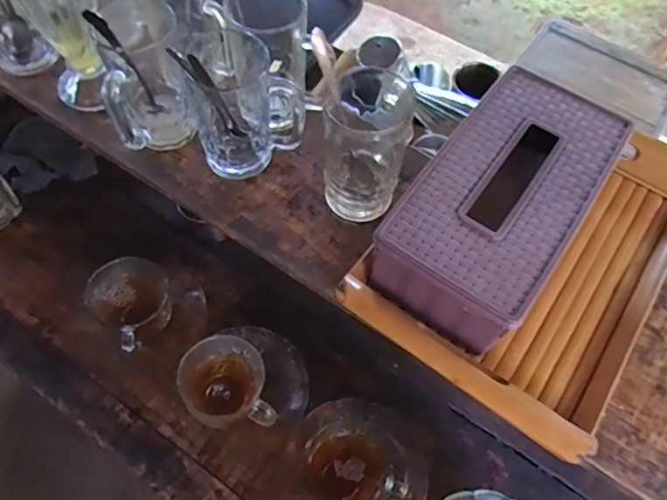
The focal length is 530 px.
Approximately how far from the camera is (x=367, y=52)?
751mm

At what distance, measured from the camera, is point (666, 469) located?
414 mm

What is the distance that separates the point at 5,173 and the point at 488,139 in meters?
0.595

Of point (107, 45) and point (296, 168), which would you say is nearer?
point (107, 45)

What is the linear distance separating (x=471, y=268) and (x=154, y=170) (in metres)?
0.335

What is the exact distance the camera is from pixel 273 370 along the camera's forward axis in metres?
0.585

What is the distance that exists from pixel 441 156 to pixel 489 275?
0.112 metres

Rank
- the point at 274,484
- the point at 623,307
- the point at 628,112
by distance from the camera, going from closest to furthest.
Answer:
the point at 623,307 < the point at 274,484 < the point at 628,112

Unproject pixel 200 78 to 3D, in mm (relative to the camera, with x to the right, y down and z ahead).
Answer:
(-106, -137, 426)

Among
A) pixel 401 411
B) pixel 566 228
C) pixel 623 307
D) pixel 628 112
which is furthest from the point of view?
pixel 628 112

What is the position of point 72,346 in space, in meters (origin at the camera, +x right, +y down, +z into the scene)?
(-0.286, 0.106, 0.588)

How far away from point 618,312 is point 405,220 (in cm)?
22.2

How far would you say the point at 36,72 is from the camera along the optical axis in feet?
2.000

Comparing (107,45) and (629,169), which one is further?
(629,169)

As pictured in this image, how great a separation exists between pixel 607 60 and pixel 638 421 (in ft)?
2.893

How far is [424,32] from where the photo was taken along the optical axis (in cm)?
232.3

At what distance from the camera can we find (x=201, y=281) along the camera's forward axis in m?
0.638

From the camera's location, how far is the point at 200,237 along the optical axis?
0.671 metres

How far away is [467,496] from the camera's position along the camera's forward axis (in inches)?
20.40

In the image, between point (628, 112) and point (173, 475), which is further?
point (628, 112)

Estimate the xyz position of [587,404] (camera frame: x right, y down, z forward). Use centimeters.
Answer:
(20.4, 12.4, 42.9)

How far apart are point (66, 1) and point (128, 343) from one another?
334mm

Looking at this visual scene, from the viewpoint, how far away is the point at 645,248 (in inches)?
19.90
